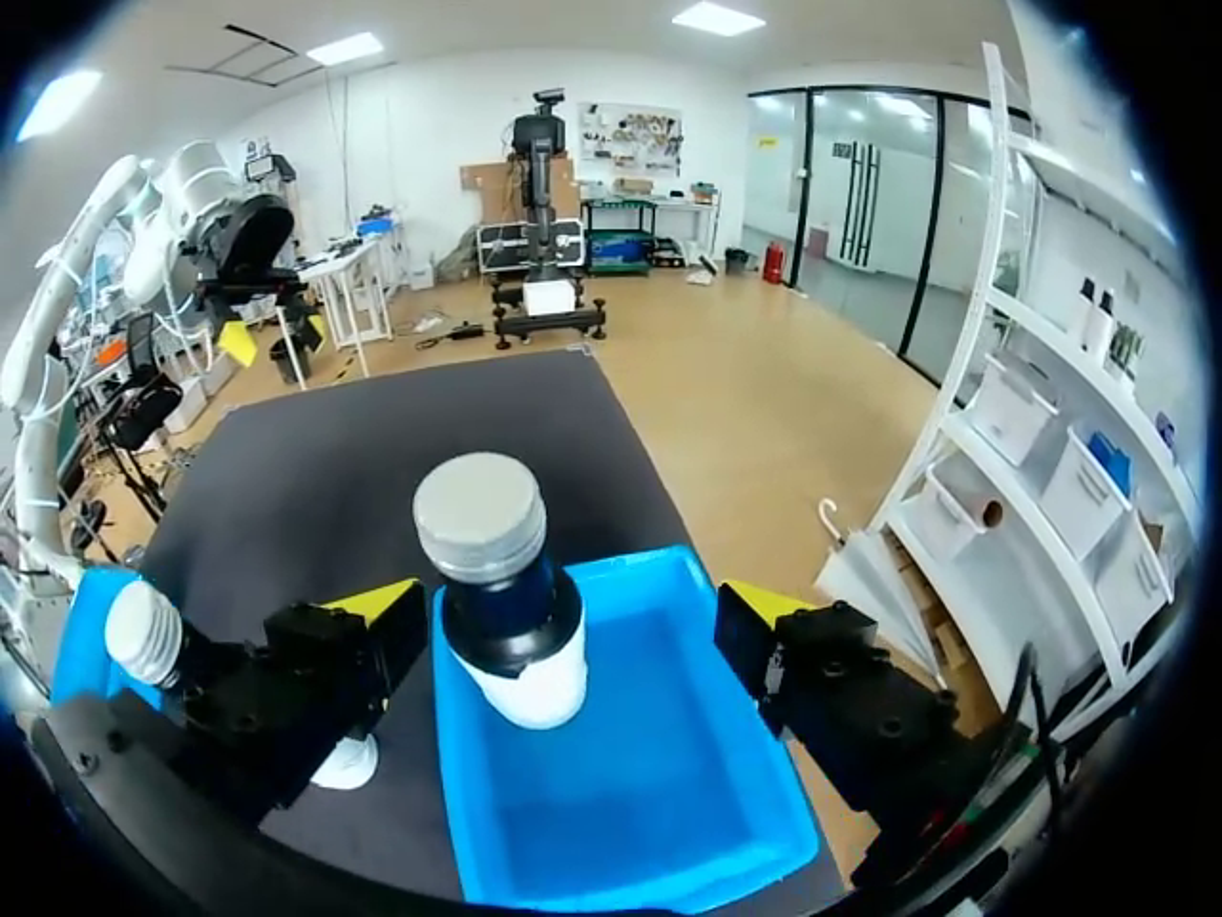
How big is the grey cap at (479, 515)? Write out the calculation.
Physical span ≈ 4.0 cm
Opposite edges: (462, 457), (499, 580)
Span in pixels = √((499 - 462)² + (580 - 457)²) = 128 px
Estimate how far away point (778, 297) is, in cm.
322.1
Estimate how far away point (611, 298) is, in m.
3.026
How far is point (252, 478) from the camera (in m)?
0.398
